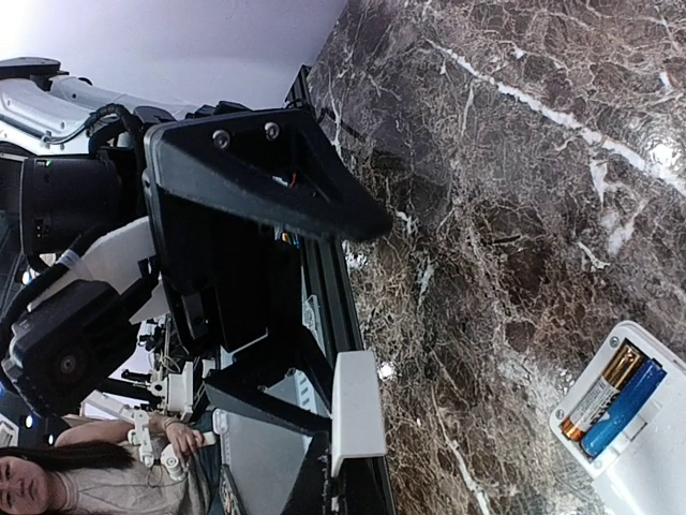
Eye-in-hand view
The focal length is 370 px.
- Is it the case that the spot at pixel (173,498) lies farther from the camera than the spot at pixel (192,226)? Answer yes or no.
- Yes.
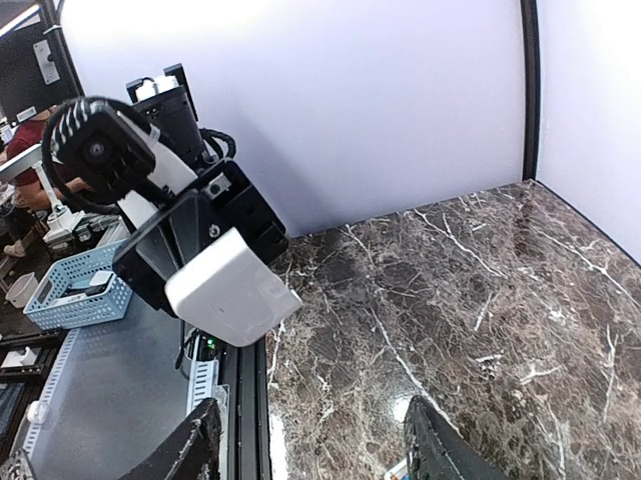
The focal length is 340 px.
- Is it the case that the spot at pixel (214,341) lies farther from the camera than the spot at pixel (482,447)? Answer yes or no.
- Yes.
